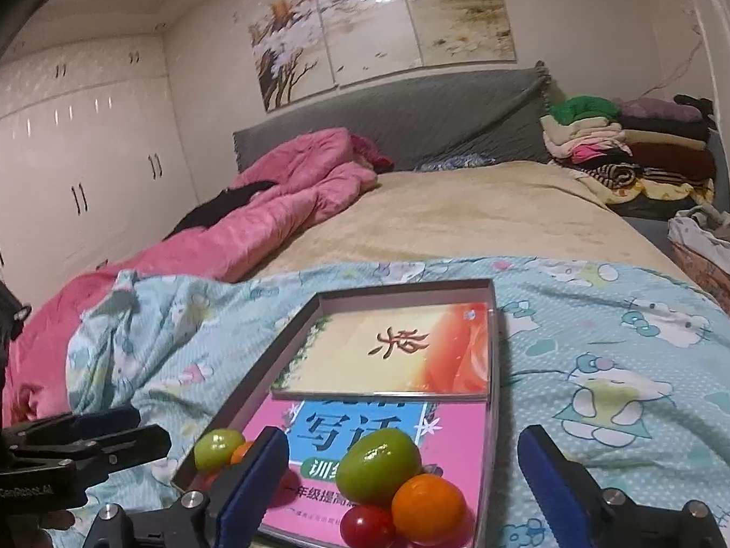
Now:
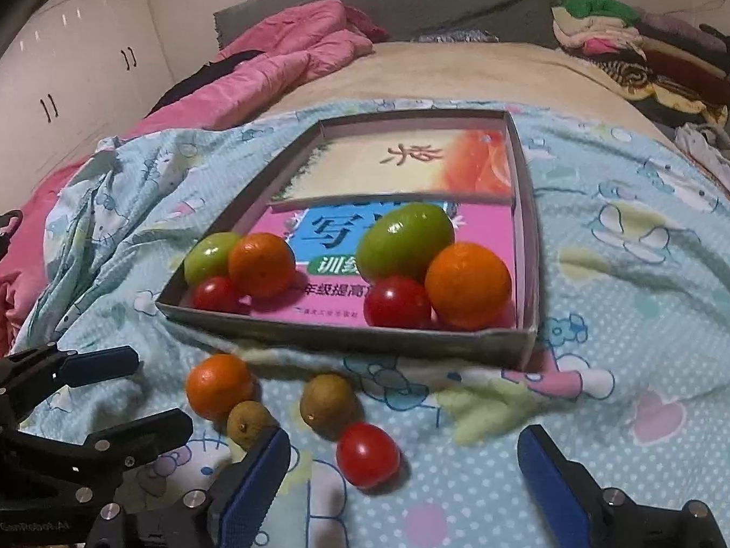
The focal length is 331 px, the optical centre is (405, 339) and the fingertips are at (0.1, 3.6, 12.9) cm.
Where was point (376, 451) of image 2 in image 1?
out of view
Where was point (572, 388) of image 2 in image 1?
out of view
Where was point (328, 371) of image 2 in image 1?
out of view
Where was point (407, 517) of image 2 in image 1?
out of view
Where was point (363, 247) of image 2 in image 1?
[341, 472]
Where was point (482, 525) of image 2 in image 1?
out of view
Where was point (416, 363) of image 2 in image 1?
out of view
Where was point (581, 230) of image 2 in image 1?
[552, 423]
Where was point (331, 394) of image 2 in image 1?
out of view
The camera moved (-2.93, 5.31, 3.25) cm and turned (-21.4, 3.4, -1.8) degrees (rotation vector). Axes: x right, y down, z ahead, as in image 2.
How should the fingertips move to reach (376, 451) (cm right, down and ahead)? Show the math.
Match in image 1: out of view, so can't triangulate
Estimated depth: about 12.9 cm
Right of the camera: about -1.2 cm
Down from the camera: about 4.5 cm
Offset = (right, down, depth) - fingertips = (-1.2, 4.5, 12.9) - (0.1, 3.6, 12.9) = (-1.3, 0.9, 0.0) cm
Between the fingers? yes
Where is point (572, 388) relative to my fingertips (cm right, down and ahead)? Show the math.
Match in image 1: out of view, so can't triangulate
Estimated depth: about 12.3 cm
Right of the camera: about 6.9 cm
Down from the camera: about 2.0 cm
Offset = (right, down, depth) - fingertips = (6.9, 2.0, 12.3) - (0.1, 3.6, 12.9) = (6.8, -1.6, -0.6) cm
Between the fingers? no
